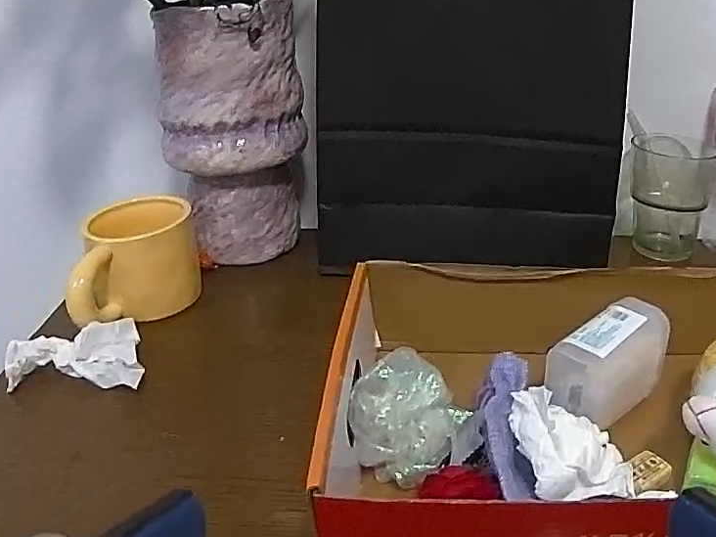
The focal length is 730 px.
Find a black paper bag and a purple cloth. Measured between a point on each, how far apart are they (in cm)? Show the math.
Black paper bag: at (472, 82), depth ≈ 56.5 cm
Purple cloth: at (502, 405), depth ≈ 40.4 cm
Gap across the image ≈ 23.6 cm
Depth gap = 56.5 - 40.4 = 16.1 cm
Total distance = √(gap across the image² + depth gap²) = √(23.6² + 16.1²) = 28.6 cm
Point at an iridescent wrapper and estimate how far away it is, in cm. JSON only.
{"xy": [399, 410], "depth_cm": 38.1}
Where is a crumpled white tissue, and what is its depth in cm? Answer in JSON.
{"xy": [565, 449], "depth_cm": 35.9}
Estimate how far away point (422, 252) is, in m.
0.63
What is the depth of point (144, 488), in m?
0.40
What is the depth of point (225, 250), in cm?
64.5
